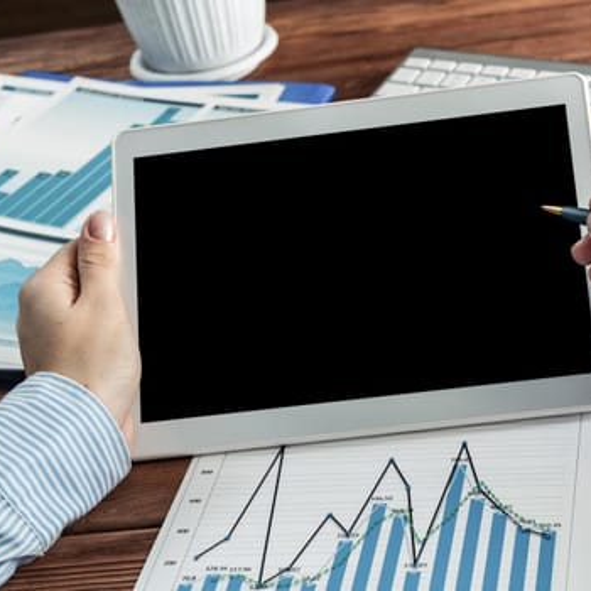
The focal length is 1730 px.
> Estimate the distance from the camera to the tablet computer.
A: 160.8 cm
B: 88.7 cm
B
> How far away does point (267, 348) sit from the point where this was shot?
A: 88.6 cm
B: 46.1 cm
A
> Estimate how far from the lens point (218, 389) is.
A: 88.6 cm
B: 48.1 cm
C: 163.4 cm
D: 26.1 cm
A
> How far does the camera sit from point (19, 179)?
A: 68.0 cm
B: 108.3 cm
B
